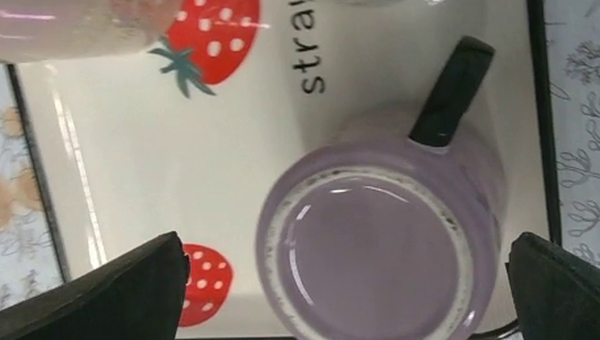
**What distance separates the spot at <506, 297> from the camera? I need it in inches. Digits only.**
10.0

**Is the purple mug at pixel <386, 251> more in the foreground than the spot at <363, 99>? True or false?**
true

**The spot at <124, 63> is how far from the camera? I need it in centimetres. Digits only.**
30.1

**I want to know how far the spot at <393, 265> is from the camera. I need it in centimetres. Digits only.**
18.3

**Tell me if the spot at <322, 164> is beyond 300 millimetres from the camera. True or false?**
false

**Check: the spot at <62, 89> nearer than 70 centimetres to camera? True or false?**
true

